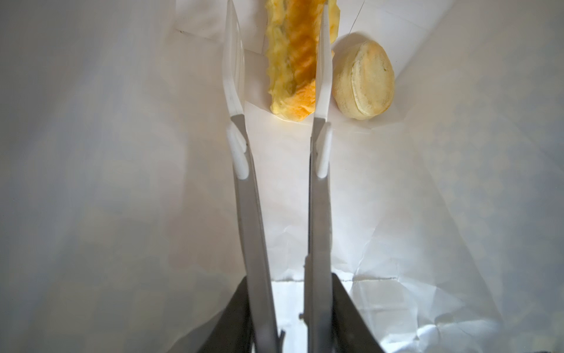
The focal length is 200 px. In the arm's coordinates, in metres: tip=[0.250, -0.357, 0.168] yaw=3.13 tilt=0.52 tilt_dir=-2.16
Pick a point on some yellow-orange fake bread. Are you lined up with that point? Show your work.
Yellow-orange fake bread: at (294, 16)
Where the gripper would land: (283, 289)
Error right in the picture: about 0.031 m
Error up in the picture: about 0.167 m
Picture right, in the arm's axes = (cos(yaw), sin(yaw)) = (cos(3.13), sin(3.13)) = (-1.000, 0.012)
Picture up, in the arm's axes = (-sin(yaw), cos(yaw)) = (-0.012, -1.000)
Move = error right * picture right + error up * picture up = 0.031 * (-1.000, 0.012) + 0.167 * (-0.012, -1.000) = (-0.033, -0.167) m
Target = tip + move = (0.250, -0.357) + (-0.033, -0.167) = (0.217, -0.524) m
Distance to move = sqrt((-0.033)^2 + (-0.167)^2) = 0.170 m
Lined up (within 0.02 m)? 0.170 >= 0.02, so no
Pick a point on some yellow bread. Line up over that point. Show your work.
Yellow bread: at (363, 74)
Where the gripper would land: (283, 289)
Error right in the picture: about 0.118 m
Error up in the picture: about 0.145 m
Picture right, in the arm's axes = (cos(yaw), sin(yaw)) = (cos(3.13), sin(3.13)) = (-1.000, 0.012)
Picture up, in the arm's axes = (-sin(yaw), cos(yaw)) = (-0.012, -1.000)
Move = error right * picture right + error up * picture up = 0.118 * (-1.000, 0.012) + 0.145 * (-0.012, -1.000) = (-0.120, -0.144) m
Target = tip + move = (0.250, -0.357) + (-0.120, -0.144) = (0.130, -0.501) m
Distance to move = sqrt((-0.120)^2 + (-0.144)^2) = 0.187 m
Lined up to begin with (within 0.02 m)? 0.187 >= 0.02, so no
